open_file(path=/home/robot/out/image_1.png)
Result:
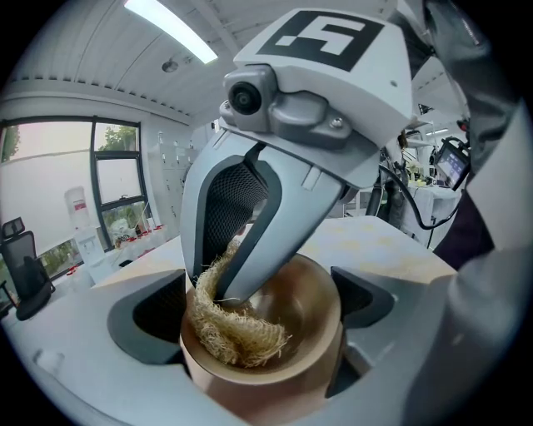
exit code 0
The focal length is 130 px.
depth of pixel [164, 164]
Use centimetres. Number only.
168

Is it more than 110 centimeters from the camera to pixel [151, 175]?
yes

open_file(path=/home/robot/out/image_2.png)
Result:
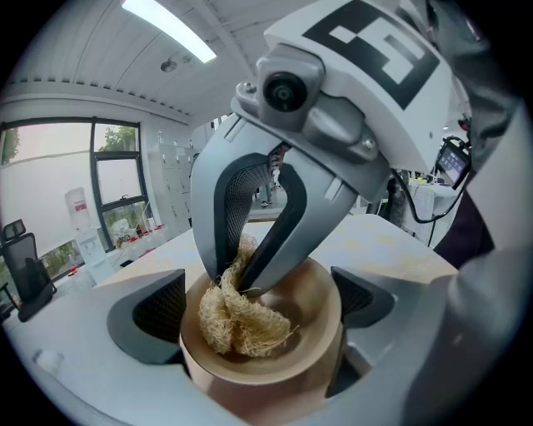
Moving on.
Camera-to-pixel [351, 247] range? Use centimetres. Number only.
19

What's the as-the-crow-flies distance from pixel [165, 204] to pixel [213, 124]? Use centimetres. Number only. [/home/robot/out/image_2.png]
335

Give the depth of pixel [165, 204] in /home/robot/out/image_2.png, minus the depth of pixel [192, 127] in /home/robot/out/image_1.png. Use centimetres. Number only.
-86

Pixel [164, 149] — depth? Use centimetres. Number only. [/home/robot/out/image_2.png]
166

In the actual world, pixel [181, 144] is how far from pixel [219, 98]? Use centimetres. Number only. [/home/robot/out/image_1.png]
133

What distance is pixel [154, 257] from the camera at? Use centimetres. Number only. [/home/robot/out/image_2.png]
25

